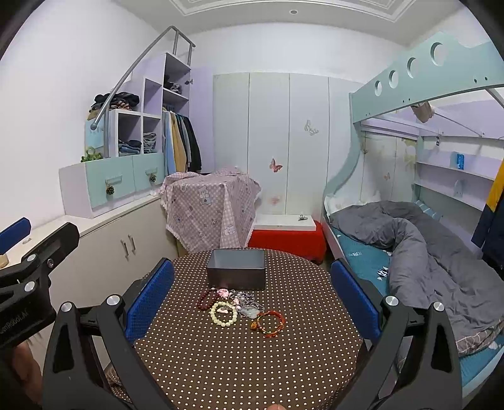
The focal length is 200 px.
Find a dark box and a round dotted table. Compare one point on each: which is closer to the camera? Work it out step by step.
Dark box: pixel (236, 273), depth: about 44.3 cm
Round dotted table: pixel (239, 356), depth: about 26.7 cm
Comparison: 26.7 < 44.3
Closer: round dotted table
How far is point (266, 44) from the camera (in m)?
1.532
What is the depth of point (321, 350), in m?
0.266
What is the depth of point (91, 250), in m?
0.650
